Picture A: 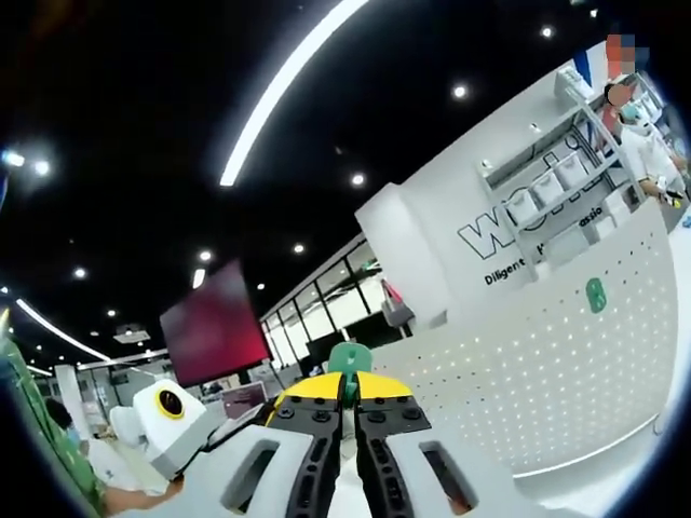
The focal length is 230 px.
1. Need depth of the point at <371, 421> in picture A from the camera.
2.6 inches
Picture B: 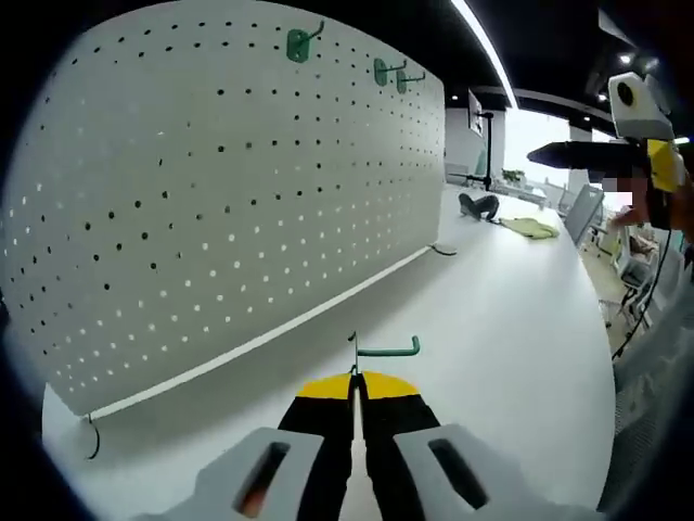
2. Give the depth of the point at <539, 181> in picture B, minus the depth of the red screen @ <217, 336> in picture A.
121.9 inches
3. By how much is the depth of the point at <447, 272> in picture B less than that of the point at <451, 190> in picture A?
80.7 inches
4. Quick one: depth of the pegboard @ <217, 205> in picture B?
6.4 inches
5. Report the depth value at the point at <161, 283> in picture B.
5.7 inches
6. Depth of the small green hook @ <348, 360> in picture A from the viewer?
5.0 inches
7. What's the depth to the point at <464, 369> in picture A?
11.1 inches
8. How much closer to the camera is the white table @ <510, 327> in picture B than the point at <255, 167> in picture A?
78.2 inches
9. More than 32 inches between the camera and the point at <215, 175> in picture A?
yes
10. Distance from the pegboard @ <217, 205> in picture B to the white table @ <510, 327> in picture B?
14.2 inches
